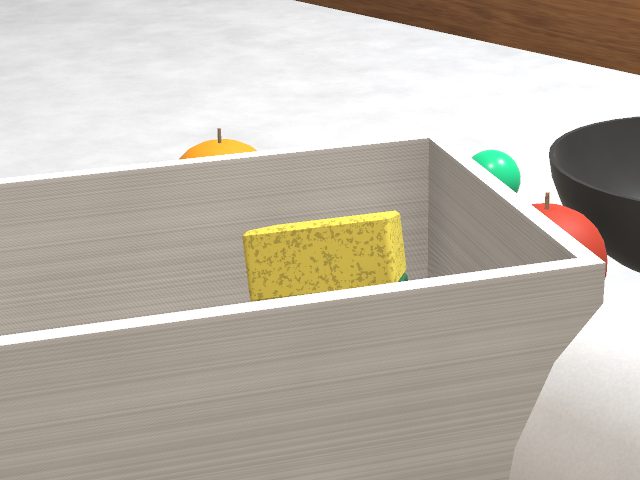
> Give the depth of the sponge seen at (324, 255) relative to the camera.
57.0 cm
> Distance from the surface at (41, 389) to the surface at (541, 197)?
55.7 cm
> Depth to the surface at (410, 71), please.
133.2 cm
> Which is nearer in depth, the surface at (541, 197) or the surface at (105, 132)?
The surface at (541, 197)
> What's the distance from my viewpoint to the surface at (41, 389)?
49.5 cm
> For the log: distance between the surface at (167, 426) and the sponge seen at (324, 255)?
10.7 cm
